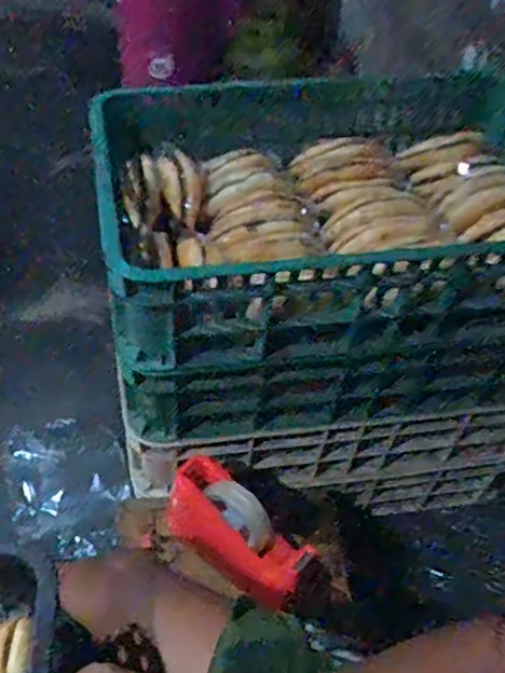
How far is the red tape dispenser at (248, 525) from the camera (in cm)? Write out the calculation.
Edge pixels: (176, 468), (306, 574)
Real span ≈ 20.7 cm
Span in the image = √((306 − 176)² + (574 − 468)²) = 168 px
Focal length ≈ 640 px
Depth = focal length × real span / span in the image = 640 × 20.7 / 168 = 78.9 cm
